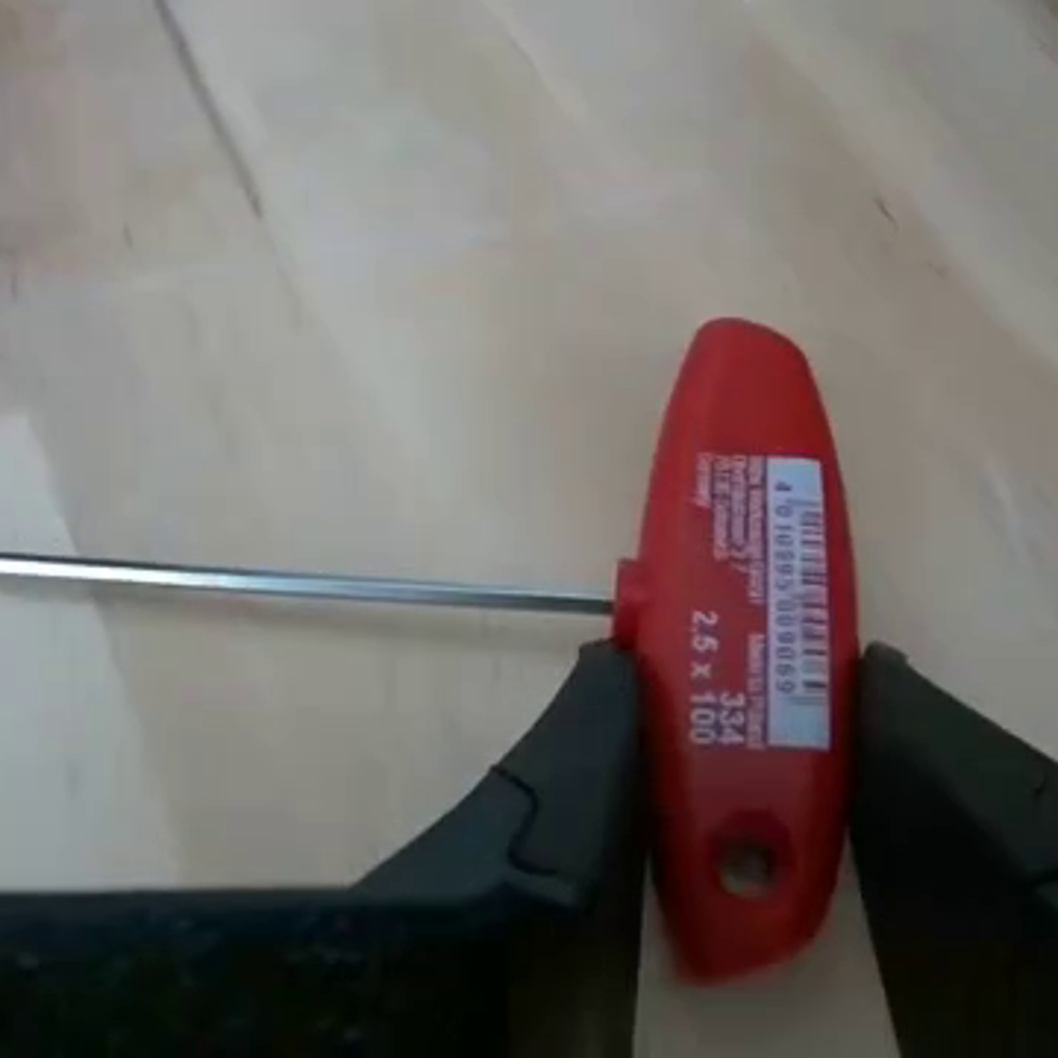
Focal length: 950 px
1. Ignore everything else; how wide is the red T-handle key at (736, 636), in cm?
2.1 cm.
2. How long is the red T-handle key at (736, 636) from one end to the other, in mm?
66 mm.
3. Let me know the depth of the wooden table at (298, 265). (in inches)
4.5 in.
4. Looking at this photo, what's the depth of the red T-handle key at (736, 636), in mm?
89 mm.
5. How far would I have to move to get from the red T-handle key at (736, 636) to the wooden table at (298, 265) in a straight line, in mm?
70 mm.
